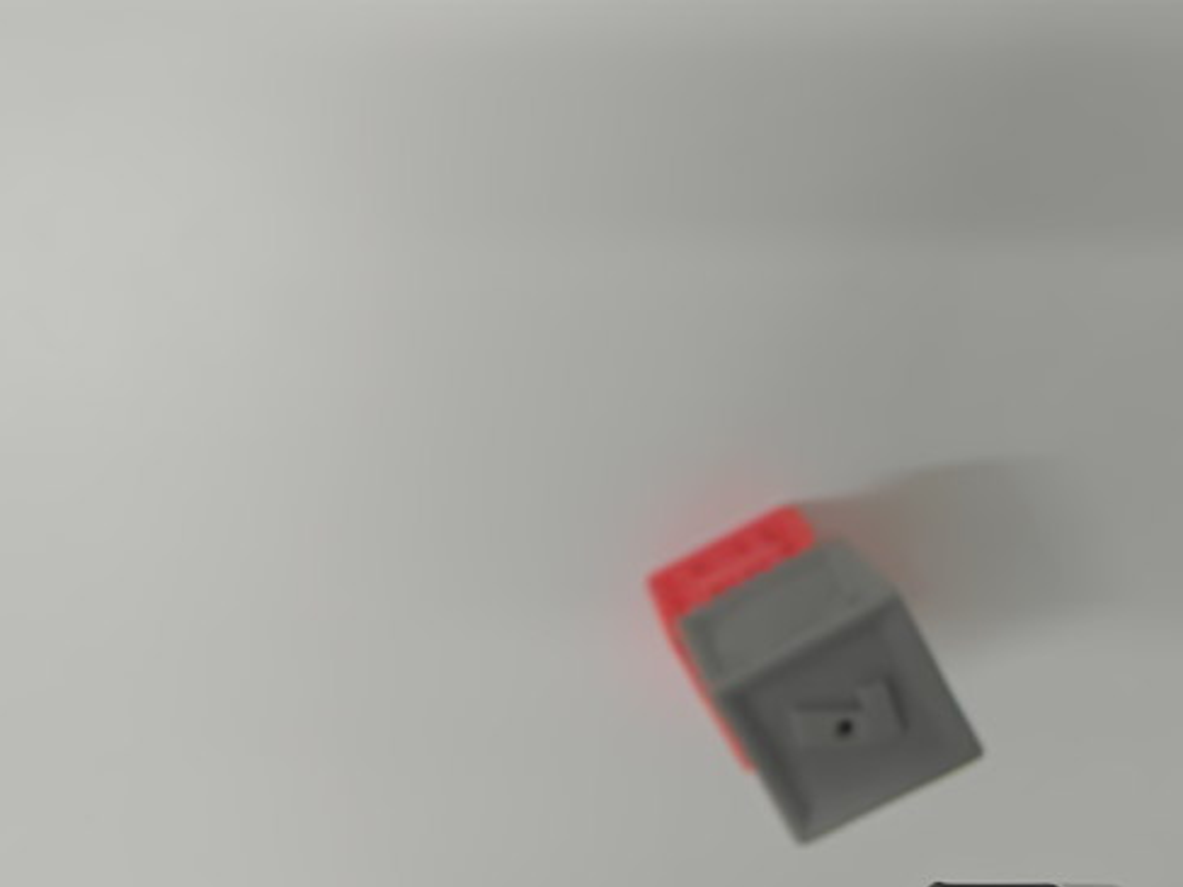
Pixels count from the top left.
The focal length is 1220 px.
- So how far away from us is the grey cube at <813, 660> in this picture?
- It's about 32.0 cm away.
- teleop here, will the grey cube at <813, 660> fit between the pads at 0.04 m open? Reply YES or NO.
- NO
